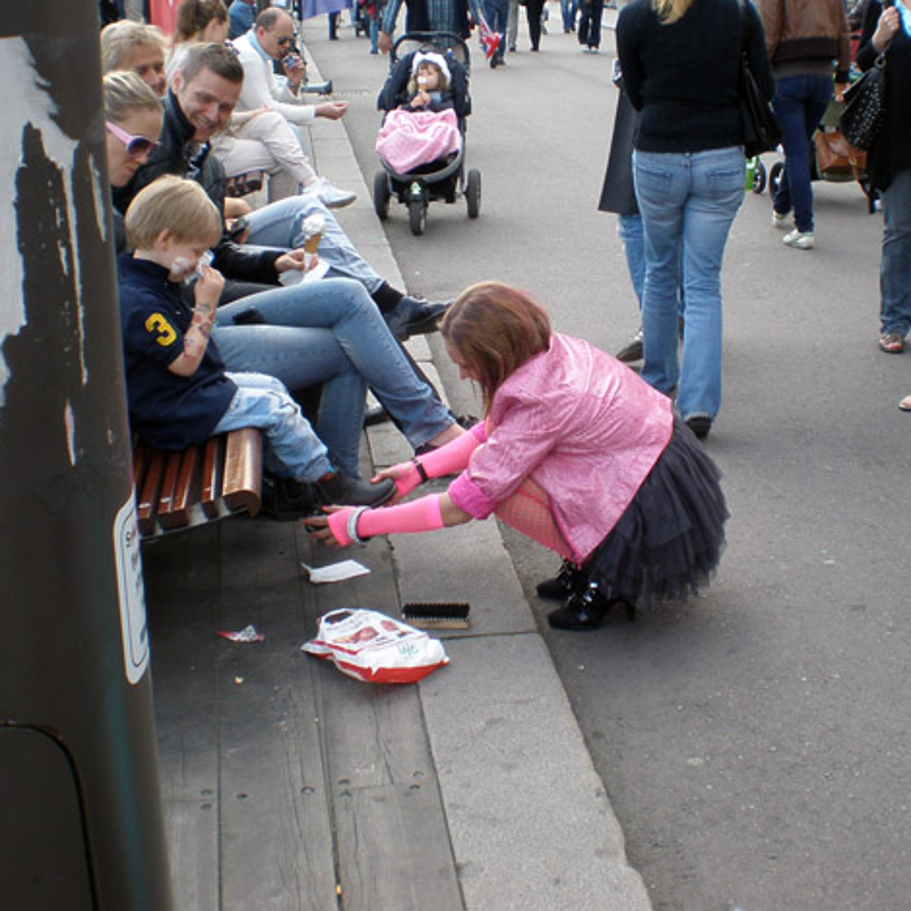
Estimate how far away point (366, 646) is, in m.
3.88
